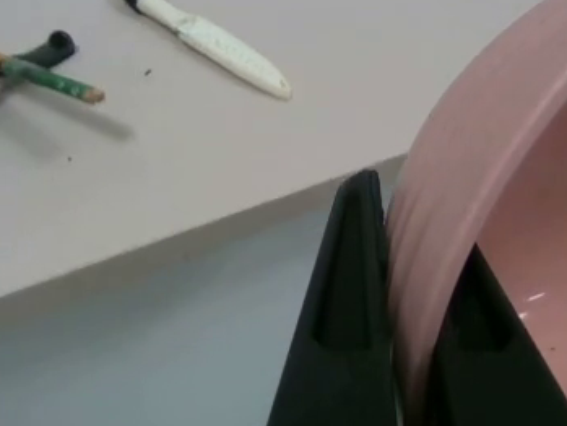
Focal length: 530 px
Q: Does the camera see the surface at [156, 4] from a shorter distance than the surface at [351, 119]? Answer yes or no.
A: no
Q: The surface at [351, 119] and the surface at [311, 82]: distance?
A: 4.9 cm
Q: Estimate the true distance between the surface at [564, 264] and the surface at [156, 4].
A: 33.8 cm
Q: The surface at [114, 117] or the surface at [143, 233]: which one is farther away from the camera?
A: the surface at [114, 117]
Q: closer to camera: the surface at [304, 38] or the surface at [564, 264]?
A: the surface at [564, 264]
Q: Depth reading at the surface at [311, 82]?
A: 34.3 cm
